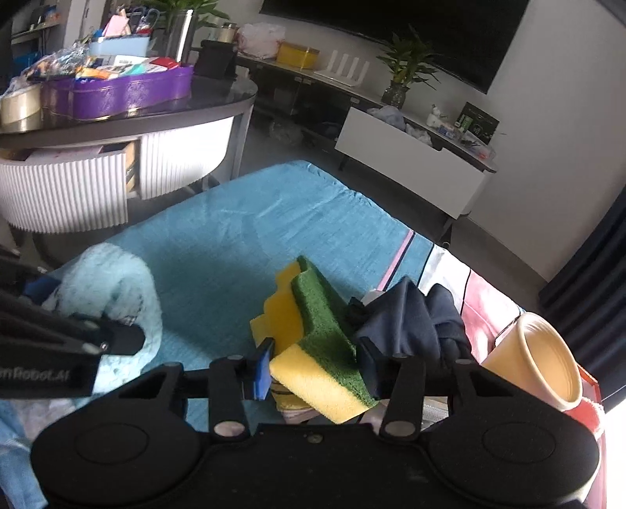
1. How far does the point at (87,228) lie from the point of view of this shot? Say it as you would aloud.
Sixteen inches
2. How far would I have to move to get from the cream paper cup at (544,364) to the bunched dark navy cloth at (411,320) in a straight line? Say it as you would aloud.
Six inches
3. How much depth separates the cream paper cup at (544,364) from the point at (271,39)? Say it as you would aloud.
Thirty-eight inches
